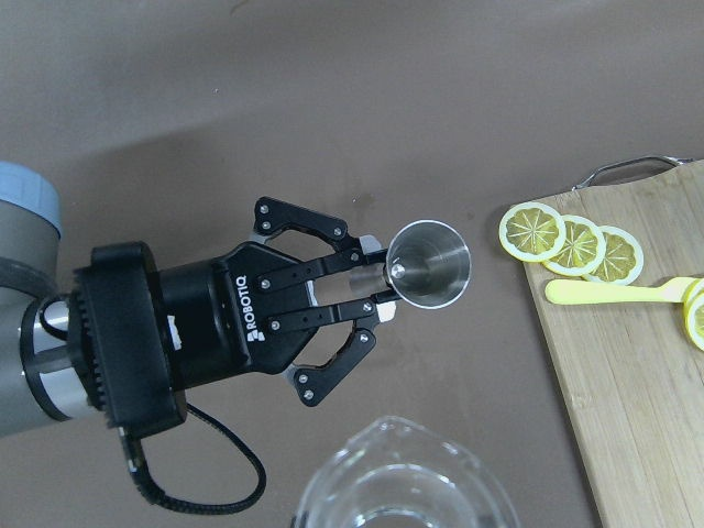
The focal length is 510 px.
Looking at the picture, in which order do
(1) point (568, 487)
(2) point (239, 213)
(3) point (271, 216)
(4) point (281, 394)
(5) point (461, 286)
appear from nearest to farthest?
(5) point (461, 286)
(3) point (271, 216)
(1) point (568, 487)
(4) point (281, 394)
(2) point (239, 213)

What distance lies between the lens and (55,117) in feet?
2.000

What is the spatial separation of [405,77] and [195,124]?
0.242 metres

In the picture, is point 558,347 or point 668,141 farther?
point 668,141

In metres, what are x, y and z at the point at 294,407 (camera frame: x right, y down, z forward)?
(-0.056, 0.138, 0.483)

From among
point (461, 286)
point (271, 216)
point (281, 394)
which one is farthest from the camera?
point (281, 394)

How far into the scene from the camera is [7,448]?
0.513 m

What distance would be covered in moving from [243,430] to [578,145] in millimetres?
430

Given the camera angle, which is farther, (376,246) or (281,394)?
(281,394)

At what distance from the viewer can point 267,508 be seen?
46.3cm

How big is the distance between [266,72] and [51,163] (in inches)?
10.79

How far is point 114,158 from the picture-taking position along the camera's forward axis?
1.911 ft

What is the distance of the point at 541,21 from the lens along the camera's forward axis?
54.9cm

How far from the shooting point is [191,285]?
0.288 m

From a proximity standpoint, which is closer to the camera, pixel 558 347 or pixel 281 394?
pixel 558 347

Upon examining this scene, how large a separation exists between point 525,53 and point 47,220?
1.570 ft

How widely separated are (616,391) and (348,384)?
0.234 metres

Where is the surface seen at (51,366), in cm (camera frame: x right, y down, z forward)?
(-15.9, 5.5, 26.8)

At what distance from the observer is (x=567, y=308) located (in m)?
0.453

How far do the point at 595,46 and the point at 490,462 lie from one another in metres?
0.432

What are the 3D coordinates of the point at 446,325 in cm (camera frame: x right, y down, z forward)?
(8.8, 5.9, 48.2)

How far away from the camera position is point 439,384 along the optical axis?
46.9 centimetres

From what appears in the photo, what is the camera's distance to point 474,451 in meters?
0.451
